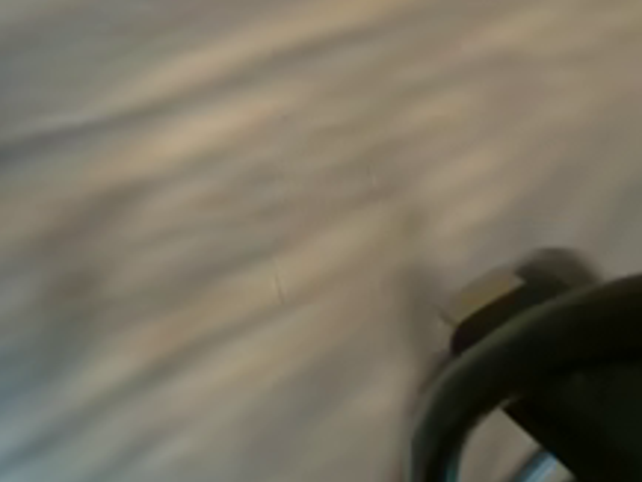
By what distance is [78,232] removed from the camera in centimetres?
12.5

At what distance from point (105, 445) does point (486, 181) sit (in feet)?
0.290

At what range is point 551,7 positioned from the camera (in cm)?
18.9

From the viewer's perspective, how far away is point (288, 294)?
15.2 cm

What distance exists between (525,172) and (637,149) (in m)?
0.050

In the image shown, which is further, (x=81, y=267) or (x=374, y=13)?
(x=374, y=13)

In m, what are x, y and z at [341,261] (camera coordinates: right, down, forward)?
(0.004, 0.003, 0.160)

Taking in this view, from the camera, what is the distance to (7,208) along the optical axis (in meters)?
0.118

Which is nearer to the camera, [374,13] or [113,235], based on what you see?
[113,235]

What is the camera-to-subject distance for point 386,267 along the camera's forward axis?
0.550 ft

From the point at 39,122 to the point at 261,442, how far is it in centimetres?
6.2

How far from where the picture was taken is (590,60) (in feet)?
0.667

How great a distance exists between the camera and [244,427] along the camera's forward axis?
0.150 m

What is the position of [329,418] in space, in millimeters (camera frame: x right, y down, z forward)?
(2, 30, 164)

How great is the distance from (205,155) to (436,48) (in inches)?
2.02

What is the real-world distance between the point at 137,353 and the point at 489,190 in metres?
0.081

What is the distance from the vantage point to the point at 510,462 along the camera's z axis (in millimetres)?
206

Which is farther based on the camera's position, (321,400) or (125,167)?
(321,400)

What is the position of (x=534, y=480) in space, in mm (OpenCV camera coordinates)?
(49, 55, 214)

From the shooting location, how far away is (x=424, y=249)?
0.174m

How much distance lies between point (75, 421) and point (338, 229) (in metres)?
0.051
